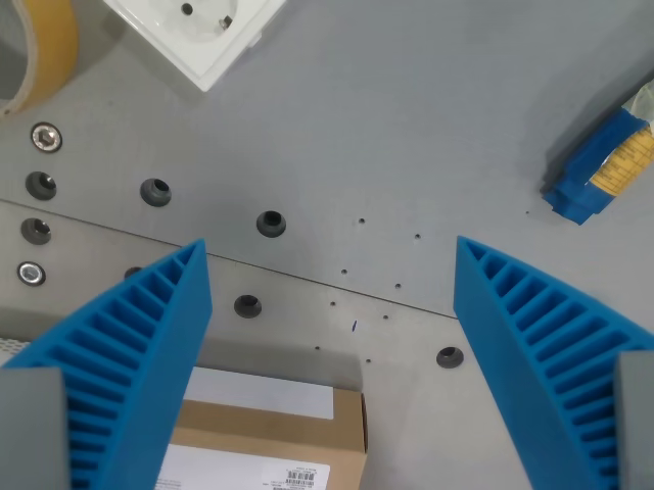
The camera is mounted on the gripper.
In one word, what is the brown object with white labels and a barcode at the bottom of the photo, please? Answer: Box
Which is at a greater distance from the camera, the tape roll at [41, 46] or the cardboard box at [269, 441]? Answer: The cardboard box.
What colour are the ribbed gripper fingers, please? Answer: Bright blue
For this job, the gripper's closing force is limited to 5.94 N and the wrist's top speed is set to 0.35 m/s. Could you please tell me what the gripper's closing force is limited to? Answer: The gripper's closing force is limited to 5.94 N.
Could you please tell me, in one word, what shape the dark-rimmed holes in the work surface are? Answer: Round
